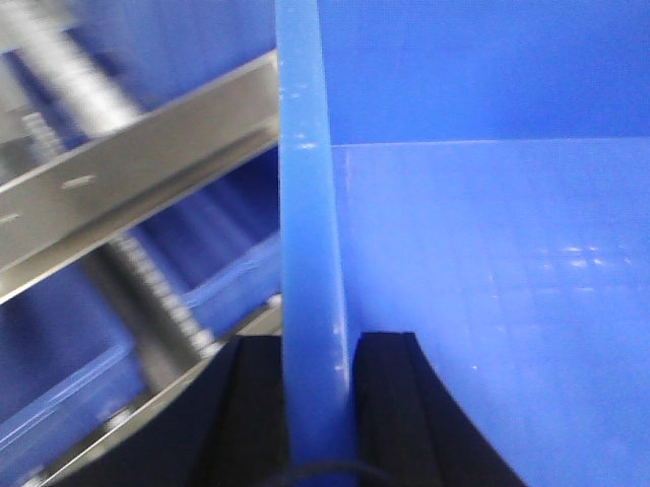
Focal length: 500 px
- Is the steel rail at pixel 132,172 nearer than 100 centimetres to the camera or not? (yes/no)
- yes
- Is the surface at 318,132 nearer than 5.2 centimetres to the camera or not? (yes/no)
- no
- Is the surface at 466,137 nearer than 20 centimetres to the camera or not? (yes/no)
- no
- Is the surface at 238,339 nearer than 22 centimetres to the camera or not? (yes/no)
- yes
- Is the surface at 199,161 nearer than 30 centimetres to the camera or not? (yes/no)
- no
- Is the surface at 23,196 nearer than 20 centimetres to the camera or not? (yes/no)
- no
